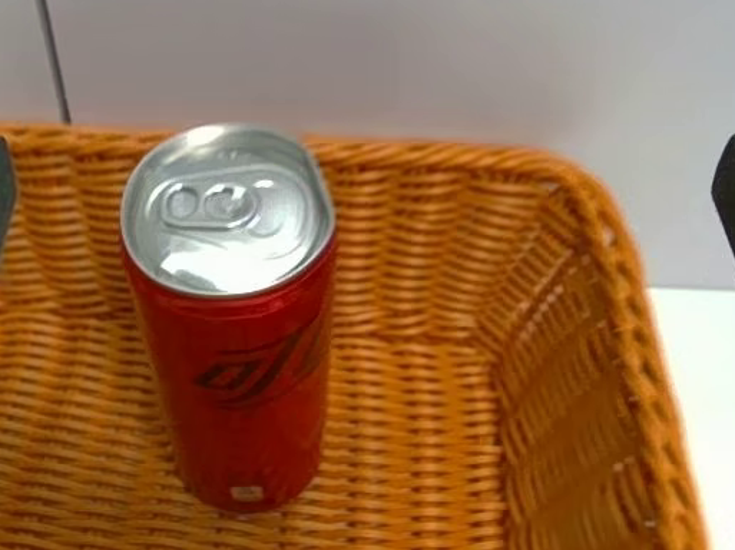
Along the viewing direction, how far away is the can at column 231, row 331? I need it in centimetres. 22.9 centimetres.
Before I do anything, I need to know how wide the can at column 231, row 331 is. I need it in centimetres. 4.8 centimetres.
